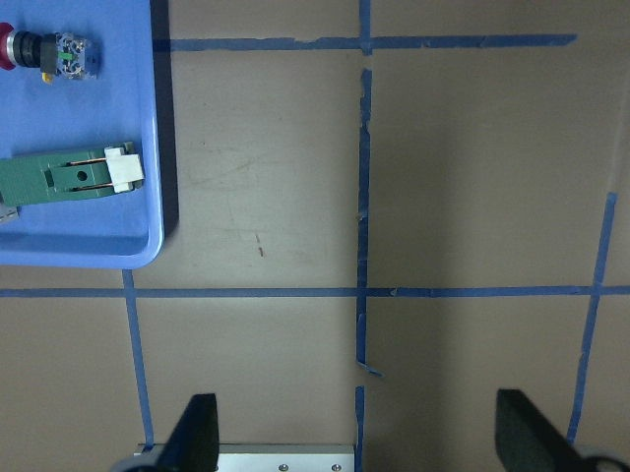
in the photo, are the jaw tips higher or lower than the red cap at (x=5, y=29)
lower
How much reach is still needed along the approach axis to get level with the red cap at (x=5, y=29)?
roughly 24.6 centimeters
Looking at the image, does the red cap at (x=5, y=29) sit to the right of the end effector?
no
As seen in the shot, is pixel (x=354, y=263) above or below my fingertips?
above
